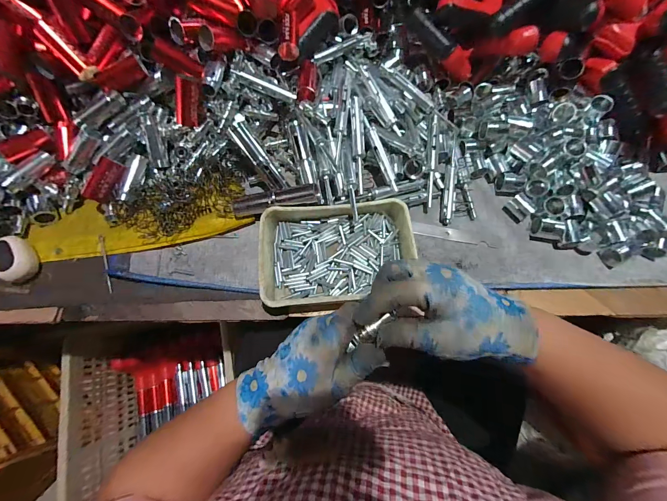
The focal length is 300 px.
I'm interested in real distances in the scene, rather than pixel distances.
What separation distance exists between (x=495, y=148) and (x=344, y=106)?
249 mm

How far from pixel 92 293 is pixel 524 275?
0.598 meters

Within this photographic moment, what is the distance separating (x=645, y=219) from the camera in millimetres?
432

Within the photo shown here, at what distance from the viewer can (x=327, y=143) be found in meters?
0.444

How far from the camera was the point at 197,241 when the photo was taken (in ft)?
1.428

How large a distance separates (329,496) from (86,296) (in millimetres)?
403

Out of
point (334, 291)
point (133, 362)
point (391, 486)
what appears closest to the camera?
point (391, 486)

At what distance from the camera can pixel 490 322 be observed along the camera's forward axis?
231 millimetres

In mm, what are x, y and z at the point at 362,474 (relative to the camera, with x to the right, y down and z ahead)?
(23, 178, 238)

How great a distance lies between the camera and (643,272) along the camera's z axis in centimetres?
43.5

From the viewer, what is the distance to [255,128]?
47.7 cm

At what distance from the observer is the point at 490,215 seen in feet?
1.488

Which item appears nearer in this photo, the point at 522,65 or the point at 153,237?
the point at 153,237

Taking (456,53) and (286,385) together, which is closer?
(286,385)

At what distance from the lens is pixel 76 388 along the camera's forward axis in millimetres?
660

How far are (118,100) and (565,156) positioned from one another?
2.086ft

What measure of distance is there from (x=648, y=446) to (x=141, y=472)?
1.471 feet

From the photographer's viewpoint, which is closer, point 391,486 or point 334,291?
point 391,486

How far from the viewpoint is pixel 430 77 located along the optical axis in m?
0.512

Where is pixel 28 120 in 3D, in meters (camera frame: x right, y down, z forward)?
(-0.451, -0.192, 0.443)

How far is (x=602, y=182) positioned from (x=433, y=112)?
255mm

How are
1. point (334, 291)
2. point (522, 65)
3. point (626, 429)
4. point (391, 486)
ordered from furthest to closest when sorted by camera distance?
1. point (522, 65)
2. point (334, 291)
3. point (626, 429)
4. point (391, 486)

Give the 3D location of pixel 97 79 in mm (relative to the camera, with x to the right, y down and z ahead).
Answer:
(-327, -236, 415)
